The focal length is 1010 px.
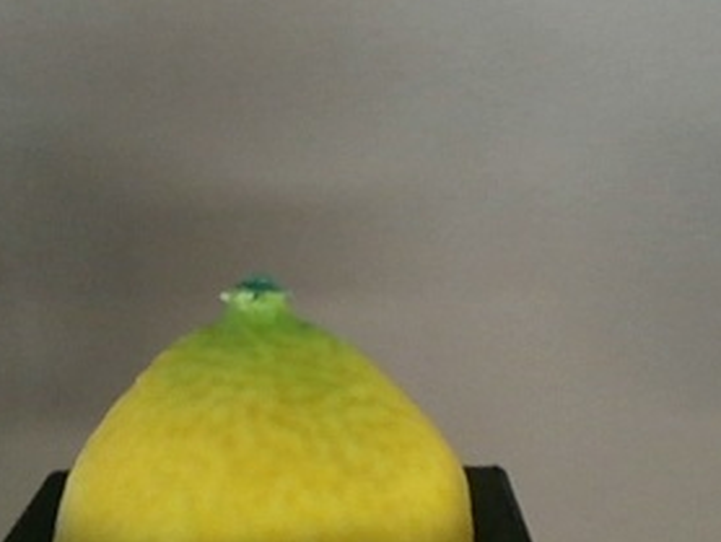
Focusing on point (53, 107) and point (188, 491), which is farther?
point (53, 107)

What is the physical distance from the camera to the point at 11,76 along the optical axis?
0.901 ft

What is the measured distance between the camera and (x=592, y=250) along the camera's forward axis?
297 mm

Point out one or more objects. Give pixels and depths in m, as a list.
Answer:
- lemon (263, 540): 0.120 m

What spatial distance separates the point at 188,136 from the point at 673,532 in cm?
19.9

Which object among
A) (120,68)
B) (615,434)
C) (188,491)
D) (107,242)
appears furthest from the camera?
(615,434)

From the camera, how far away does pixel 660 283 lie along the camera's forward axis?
302 mm

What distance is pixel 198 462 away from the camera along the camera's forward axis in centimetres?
12.6

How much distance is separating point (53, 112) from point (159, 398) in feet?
0.547

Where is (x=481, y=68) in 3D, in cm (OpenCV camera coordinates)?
(3.4, -5.7, 27.6)

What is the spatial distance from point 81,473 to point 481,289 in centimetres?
18.1

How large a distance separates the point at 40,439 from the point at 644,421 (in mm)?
188

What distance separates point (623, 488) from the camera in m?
0.328

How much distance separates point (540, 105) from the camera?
0.280 metres

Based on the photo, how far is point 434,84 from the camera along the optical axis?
0.277 meters

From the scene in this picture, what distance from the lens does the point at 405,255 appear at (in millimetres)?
297

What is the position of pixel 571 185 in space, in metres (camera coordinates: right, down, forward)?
(0.061, -0.025, 0.289)

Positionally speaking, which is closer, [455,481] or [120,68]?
[455,481]
